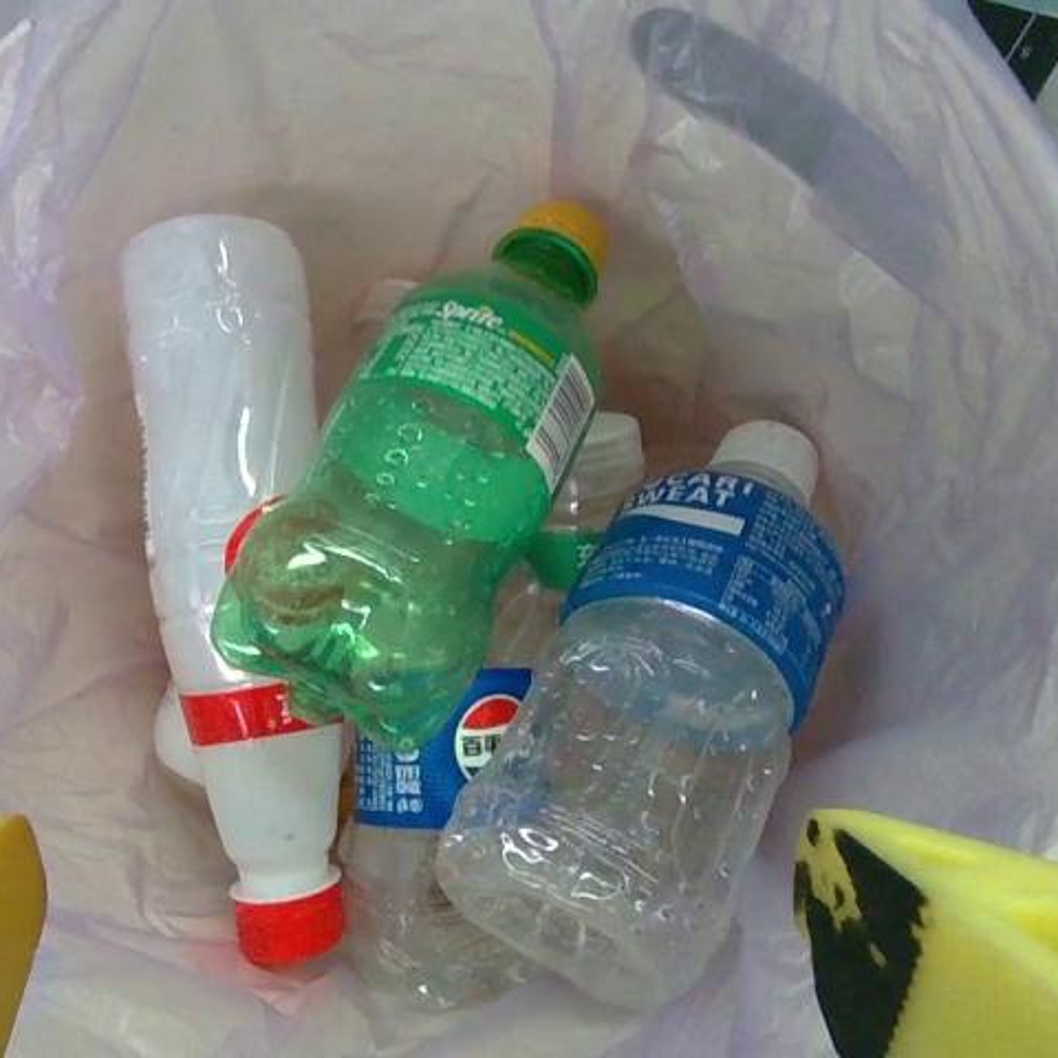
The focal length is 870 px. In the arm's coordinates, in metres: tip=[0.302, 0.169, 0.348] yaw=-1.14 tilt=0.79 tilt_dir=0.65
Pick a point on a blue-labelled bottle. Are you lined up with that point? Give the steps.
Blue-labelled bottle: at (677, 728)
Going straight down, the gripper lands at: (510, 833)
Offset right in the image ≈ 0.035 m
Offset up in the image ≈ 0.021 m
Image right, in the arm's axes = (cos(yaw), sin(yaw)) = (cos(-1.14), sin(-1.14)) = (0.418, -0.909)
Image up, in the arm's axes = (-sin(yaw), cos(yaw)) = (0.909, 0.418)
Move = offset right * image right + offset up * image up = 0.035 * (0.418, -0.909) + 0.021 * (0.909, 0.418) = (0.034, -0.023) m
Target = tip + move = (0.302, 0.169) + (0.034, -0.023) = (0.336, 0.146) m
Length of the move = sqrt(0.034^2 + (-0.023)^2) = 0.041 m
Lined up (within 0.02 m)? 0.041 >= 0.02, so no
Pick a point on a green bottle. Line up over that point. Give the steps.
Green bottle: at (413, 530)
Going straight down, the gripper lands at: (510, 833)
Offset right in the image ≈ -0.017 m
Offset up in the image ≈ 0.063 m
Image right, in the arm's axes = (cos(yaw), sin(yaw)) = (cos(-1.14), sin(-1.14)) = (0.418, -0.909)
Image up, in the arm's axes = (-sin(yaw), cos(yaw)) = (0.909, 0.418)
Move = offset right * image right + offset up * image up = -0.017 * (0.418, -0.909) + 0.063 * (0.909, 0.418) = (0.050, 0.042) m
Target = tip + move = (0.302, 0.169) + (0.050, 0.042) = (0.352, 0.211) m
Length of the move = sqrt(0.050^2 + 0.042^2) = 0.065 m
Lined up to begin with (within 0.02 m)? 0.065 >= 0.02, so no
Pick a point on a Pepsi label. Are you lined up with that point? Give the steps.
Pepsi label: at (435, 772)
Going straight down, the gripper lands at: (510, 833)
Offset right in the image ≈ -0.025 m
Offset up in the image ≈ 0.015 m
Image right, in the arm's axes = (cos(yaw), sin(yaw)) = (cos(-1.14), sin(-1.14)) = (0.418, -0.909)
Image up, in the arm's axes = (-sin(yaw), cos(yaw)) = (0.909, 0.418)
Move = offset right * image right + offset up * image up = -0.025 * (0.418, -0.909) + 0.015 * (0.909, 0.418) = (0.003, 0.029) m
Target = tip + move = (0.302, 0.169) + (0.003, 0.029) = (0.305, 0.198) m
Length of the move = sqrt(0.003^2 + 0.029^2) = 0.029 m
Lined up (within 0.02 m)? 0.029 >= 0.02, so no
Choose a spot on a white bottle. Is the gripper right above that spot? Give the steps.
White bottle: at (232, 441)
Going straight down, the gripper lands at: (510, 833)
Offset right in the image ≈ -0.072 m
Offset up in the image ≈ 0.100 m
Image right, in the arm's axes = (cos(yaw), sin(yaw)) = (cos(-1.14), sin(-1.14)) = (0.418, -0.909)
Image up, in the arm's axes = (-sin(yaw), cos(yaw)) = (0.909, 0.418)
Move = offset right * image right + offset up * image up = -0.072 * (0.418, -0.909) + 0.100 * (0.909, 0.418) = (0.061, 0.107) m
Target = tip + move = (0.302, 0.169) + (0.061, 0.107) = (0.363, 0.276) m
Length of the move = sqrt(0.061^2 + 0.107^2) = 0.123 m
Lined up (within 0.02 m)? 0.123 >= 0.02, so no
